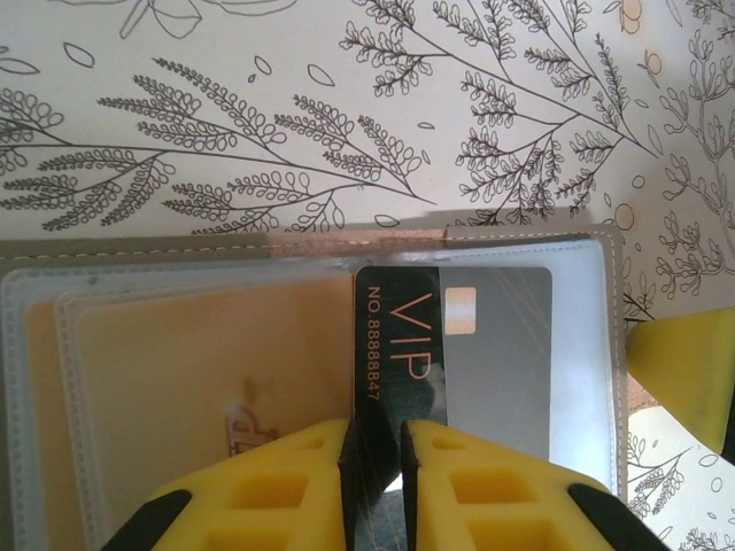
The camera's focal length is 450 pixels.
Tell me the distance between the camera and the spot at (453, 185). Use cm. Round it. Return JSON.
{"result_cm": 12}
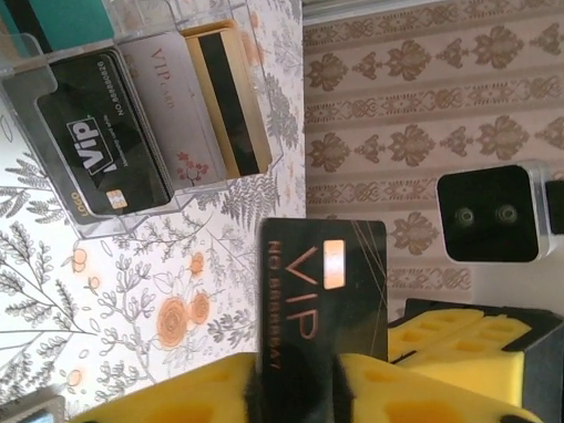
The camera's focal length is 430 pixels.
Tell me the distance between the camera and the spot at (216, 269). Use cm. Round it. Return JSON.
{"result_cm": 41}
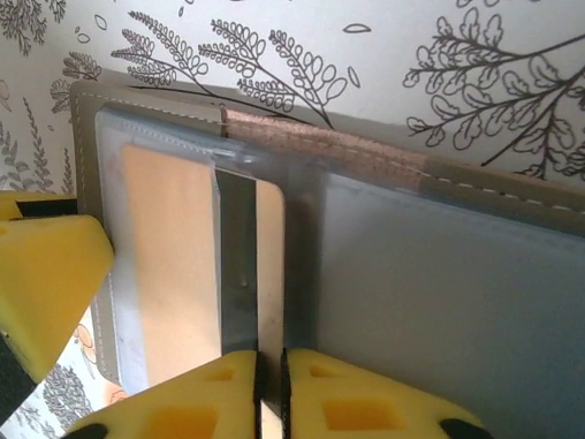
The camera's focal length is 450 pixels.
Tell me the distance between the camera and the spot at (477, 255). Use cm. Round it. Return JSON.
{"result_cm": 7}
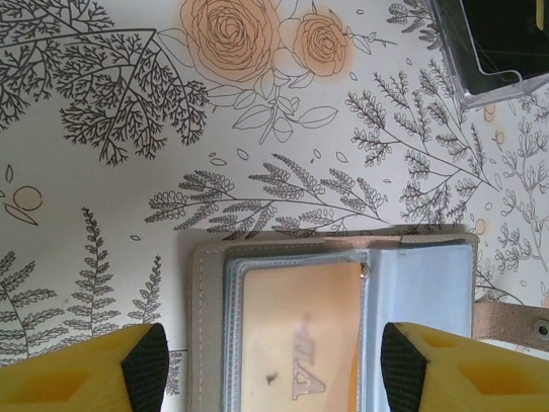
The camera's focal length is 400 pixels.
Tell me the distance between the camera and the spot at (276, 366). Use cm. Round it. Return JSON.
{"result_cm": 15}
